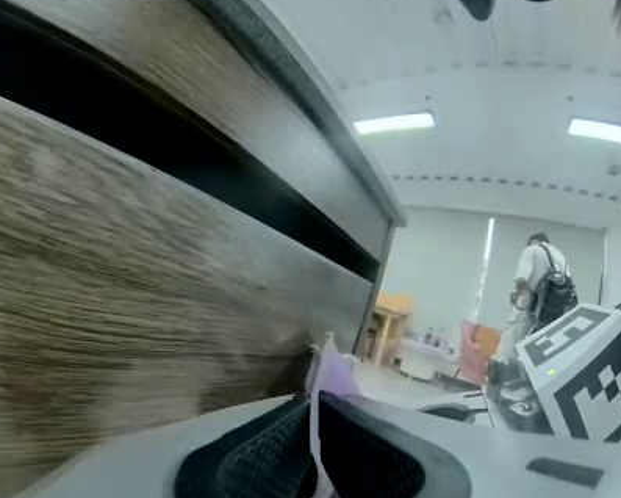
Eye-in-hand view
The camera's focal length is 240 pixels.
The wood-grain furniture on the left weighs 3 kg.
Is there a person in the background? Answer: Yes, on the right.
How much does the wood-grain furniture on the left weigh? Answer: The wood-grain furniture weighs 3 kg.
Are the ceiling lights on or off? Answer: They are on.
Q: distance between the point at (224, 94) and the cloth at (332, 378), in mm? Leave out the unit. Answer: 177
Say which is nearer to the lens: the cloth at (332, 378) or the point at (110, 259). Answer: point at (110, 259)
Need the camera-distance difference: the point at (457, 79) minus the point at (202, 173). Report lengths in mm. Leave out the unit. Answer: 1725
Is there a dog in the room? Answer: No, there isn't.
